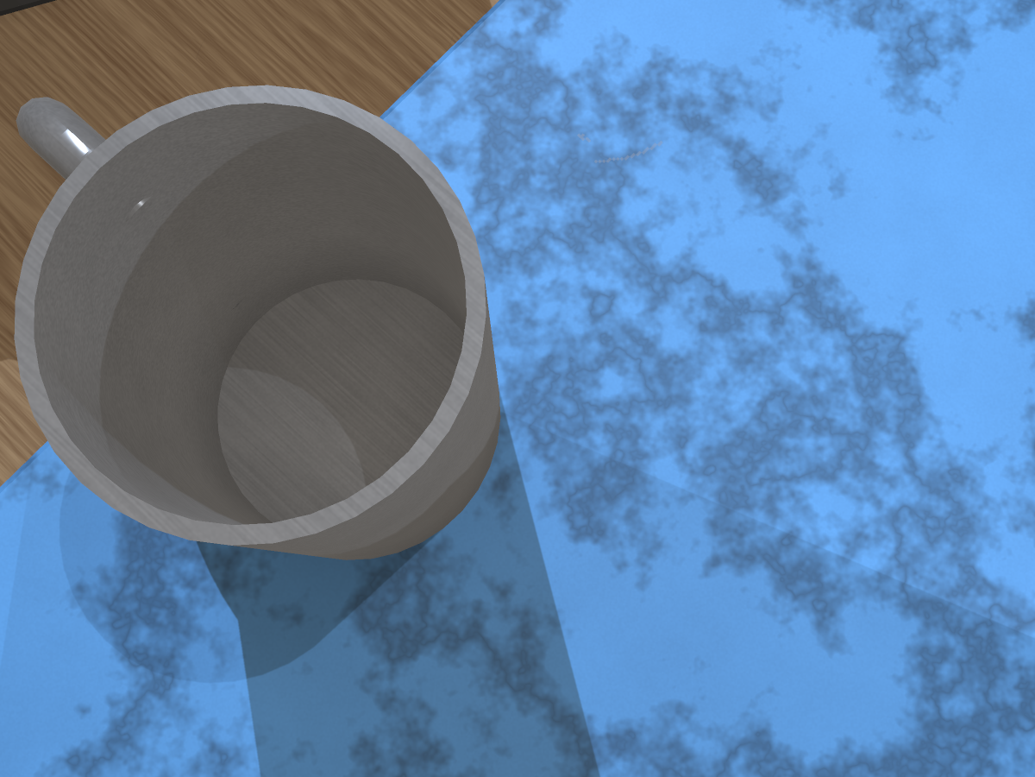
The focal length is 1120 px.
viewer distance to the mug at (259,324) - 279 millimetres
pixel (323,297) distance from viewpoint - 280 millimetres
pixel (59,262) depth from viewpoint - 179 millimetres
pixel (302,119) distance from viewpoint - 182 millimetres
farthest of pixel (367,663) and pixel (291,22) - pixel (291,22)
